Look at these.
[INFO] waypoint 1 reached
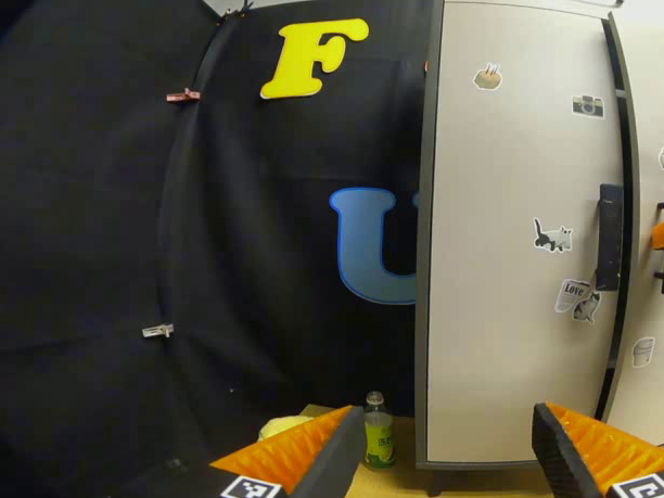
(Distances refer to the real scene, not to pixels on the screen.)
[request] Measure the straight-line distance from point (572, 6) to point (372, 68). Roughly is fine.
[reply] 0.55m
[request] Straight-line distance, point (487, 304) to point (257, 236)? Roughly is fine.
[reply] 0.65m
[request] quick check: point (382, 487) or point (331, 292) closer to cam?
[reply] point (382, 487)
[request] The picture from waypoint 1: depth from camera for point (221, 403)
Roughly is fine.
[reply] 0.95m
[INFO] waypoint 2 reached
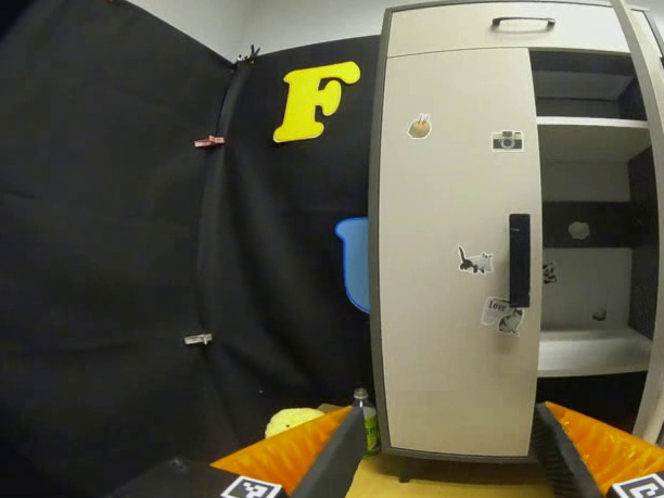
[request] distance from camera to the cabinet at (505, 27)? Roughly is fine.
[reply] 0.44m
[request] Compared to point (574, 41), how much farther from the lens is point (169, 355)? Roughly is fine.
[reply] 0.57m
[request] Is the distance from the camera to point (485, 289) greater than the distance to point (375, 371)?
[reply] nope
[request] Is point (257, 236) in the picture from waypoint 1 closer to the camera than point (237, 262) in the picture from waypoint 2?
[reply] yep
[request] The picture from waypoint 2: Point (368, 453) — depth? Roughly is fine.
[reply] 0.70m
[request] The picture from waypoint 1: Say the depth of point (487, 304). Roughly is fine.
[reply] 0.39m
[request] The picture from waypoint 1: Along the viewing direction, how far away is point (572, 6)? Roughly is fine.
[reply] 0.32m
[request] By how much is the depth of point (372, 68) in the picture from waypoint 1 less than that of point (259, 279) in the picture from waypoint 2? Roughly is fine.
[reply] 0.31m
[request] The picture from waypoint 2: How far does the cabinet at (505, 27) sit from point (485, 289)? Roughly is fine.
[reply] 0.52m
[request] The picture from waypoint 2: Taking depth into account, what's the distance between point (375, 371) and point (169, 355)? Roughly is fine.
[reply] 0.73m
